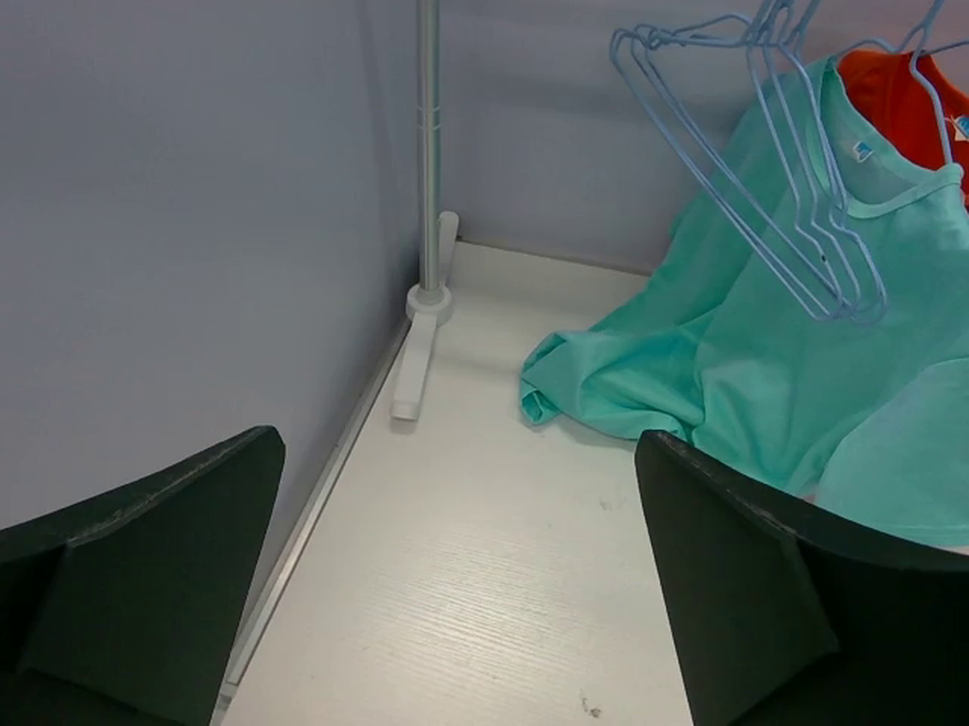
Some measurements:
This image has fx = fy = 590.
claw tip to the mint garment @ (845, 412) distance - 444 mm
